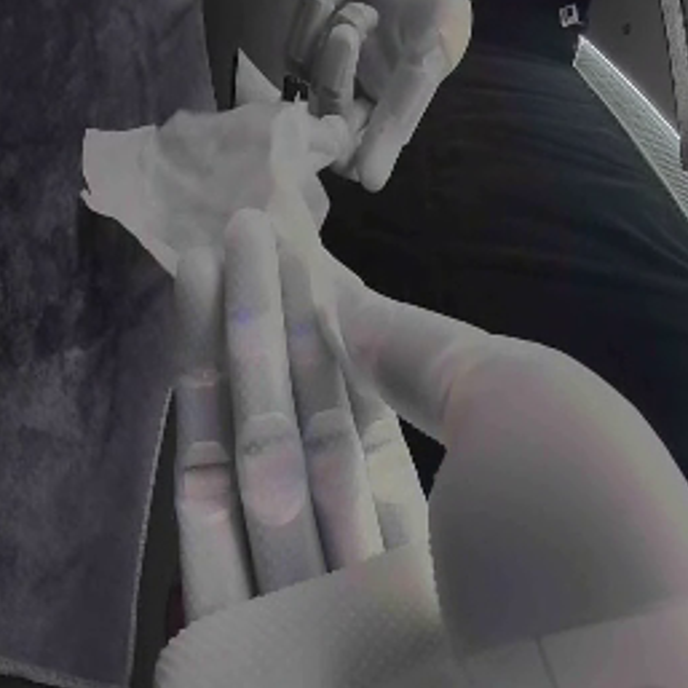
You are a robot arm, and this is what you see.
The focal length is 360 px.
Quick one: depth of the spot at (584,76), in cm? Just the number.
188.5
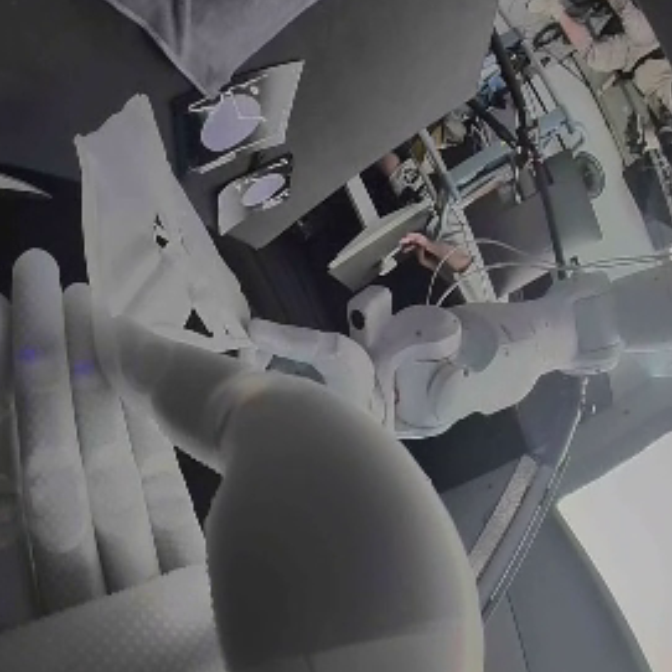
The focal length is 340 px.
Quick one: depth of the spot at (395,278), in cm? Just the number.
276.2
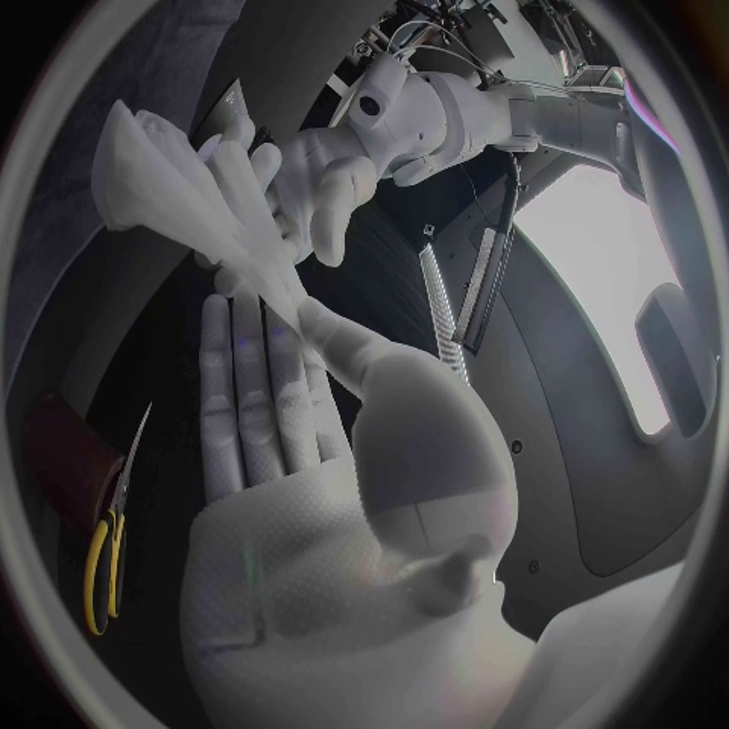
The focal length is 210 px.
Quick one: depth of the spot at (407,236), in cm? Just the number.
247.7
